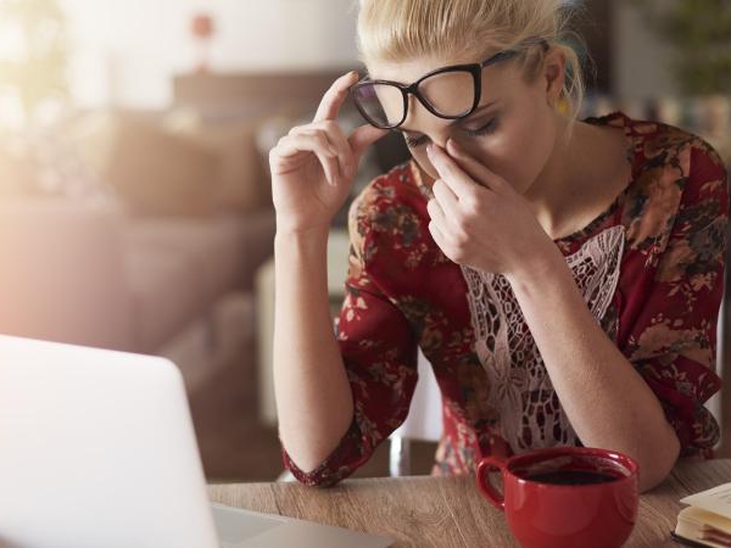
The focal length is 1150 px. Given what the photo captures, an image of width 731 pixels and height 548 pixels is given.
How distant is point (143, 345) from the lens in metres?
3.24

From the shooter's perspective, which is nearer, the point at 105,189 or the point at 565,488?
the point at 565,488

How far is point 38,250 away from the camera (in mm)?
2716

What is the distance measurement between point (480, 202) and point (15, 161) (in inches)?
91.6

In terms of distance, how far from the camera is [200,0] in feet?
23.3

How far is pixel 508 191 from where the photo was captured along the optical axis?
1.06 m

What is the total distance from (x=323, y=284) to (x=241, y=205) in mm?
3751

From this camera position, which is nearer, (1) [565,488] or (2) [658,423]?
(1) [565,488]

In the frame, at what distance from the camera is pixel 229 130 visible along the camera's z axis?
4.99m

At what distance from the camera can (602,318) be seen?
1242mm

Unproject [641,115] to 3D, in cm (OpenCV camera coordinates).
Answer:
(119, -69, 492)

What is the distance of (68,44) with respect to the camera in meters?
5.84

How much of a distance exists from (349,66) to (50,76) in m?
2.18

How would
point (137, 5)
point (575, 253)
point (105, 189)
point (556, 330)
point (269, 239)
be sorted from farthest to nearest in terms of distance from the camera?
point (137, 5) > point (269, 239) > point (105, 189) > point (575, 253) > point (556, 330)

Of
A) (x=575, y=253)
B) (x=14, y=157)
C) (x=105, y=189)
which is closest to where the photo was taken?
(x=575, y=253)

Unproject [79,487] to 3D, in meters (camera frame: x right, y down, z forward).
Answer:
(-0.20, 0.15, 0.80)

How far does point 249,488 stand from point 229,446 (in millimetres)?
2104

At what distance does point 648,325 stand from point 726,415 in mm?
2228

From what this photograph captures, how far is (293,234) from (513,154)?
9.2 inches

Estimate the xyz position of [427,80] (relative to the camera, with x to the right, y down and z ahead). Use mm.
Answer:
(57, -179, 1063)

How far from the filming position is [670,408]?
3.69 ft

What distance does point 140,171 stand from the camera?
461 cm

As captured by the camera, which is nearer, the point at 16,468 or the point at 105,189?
the point at 16,468
